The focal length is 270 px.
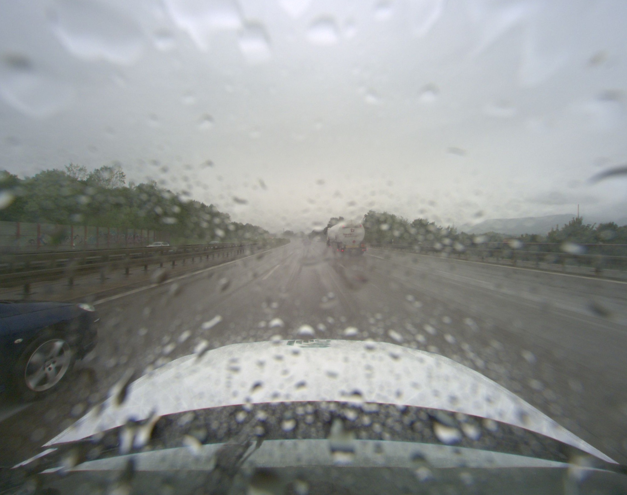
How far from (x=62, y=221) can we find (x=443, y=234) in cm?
6617

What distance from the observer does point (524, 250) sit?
15.2 metres

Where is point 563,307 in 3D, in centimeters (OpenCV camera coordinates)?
(535, 127, 598)

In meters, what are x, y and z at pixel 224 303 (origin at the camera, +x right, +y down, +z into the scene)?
(-2.26, 1.39, 6.82)

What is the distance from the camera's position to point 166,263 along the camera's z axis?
43.7ft

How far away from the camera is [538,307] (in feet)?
19.8

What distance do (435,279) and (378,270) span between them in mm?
13174

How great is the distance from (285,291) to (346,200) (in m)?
16.3

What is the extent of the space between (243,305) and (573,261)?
48.6ft

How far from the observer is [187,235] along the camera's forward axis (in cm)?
7809

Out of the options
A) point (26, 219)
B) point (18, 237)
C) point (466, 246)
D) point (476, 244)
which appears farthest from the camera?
point (26, 219)

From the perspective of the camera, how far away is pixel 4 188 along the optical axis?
1708 inches

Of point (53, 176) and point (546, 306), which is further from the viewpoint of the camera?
point (53, 176)

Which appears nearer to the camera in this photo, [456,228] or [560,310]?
[560,310]

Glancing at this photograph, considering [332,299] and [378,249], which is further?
[378,249]

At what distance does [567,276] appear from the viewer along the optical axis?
10.3 metres

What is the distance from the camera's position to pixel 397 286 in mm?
8880

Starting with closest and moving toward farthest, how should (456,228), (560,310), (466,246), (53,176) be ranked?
(560,310), (466,246), (456,228), (53,176)

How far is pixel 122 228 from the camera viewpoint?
162 feet

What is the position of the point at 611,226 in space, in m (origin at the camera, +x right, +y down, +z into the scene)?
(74.20, -5.31, 69.12)

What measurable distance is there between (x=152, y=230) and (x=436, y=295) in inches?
2710

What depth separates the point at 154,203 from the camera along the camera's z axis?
65623 mm

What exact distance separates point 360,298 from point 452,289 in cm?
1505
